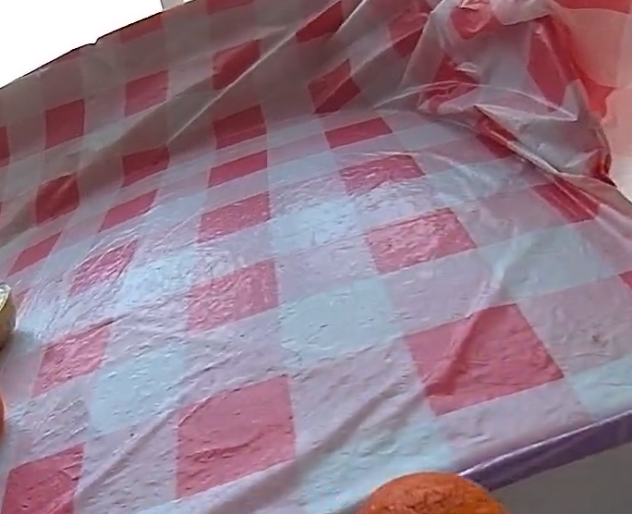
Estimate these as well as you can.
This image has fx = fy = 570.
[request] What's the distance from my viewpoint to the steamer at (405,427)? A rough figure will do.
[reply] Not in frame.
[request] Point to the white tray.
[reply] Not found.
